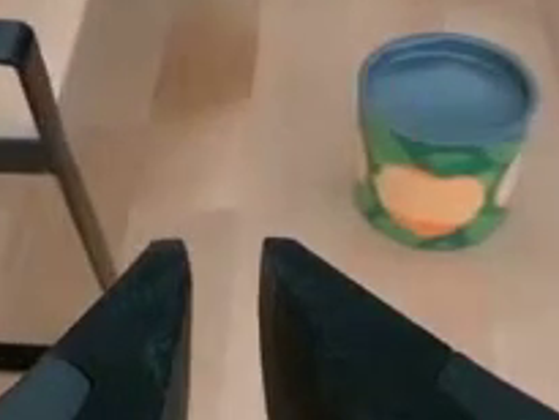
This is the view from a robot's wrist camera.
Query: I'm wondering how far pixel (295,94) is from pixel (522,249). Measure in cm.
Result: Looks like 12.6 cm.
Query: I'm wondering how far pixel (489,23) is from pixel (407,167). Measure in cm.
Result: Looks like 15.9 cm.
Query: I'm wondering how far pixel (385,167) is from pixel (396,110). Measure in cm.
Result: Looks like 2.2 cm.
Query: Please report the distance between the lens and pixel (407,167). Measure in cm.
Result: Roughly 33.6 cm from the viewpoint.
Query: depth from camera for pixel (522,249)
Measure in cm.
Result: About 36.4 cm.
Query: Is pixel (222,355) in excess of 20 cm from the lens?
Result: Yes
